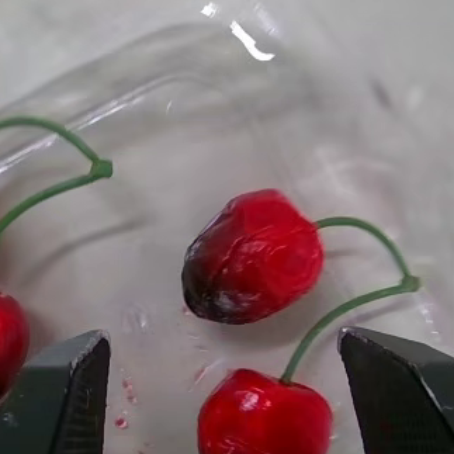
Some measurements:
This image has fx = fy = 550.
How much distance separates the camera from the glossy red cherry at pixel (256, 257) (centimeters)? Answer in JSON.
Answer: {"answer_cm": 11.3}
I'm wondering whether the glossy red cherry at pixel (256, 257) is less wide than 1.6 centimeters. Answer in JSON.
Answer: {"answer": false}
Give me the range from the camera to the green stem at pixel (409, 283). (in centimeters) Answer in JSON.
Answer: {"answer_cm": 13.4}
